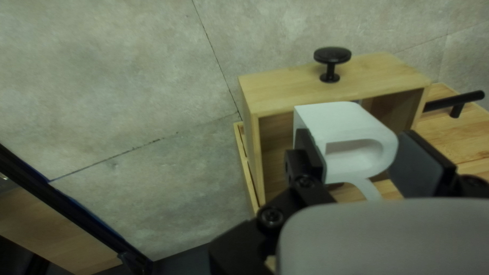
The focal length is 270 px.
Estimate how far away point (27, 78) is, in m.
0.31
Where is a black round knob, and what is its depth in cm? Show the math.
Position in the image: (330, 55)
Endpoints: (332, 46), (332, 82)
Size in the image = 82 - 46 = 36 px
Actual size ≈ 3.0 cm
Distance from the camera = focal length * actual size / size in the image = 270 * 3.0 / 36 = 22.5 cm
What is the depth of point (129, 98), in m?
0.35
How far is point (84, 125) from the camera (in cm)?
36.3
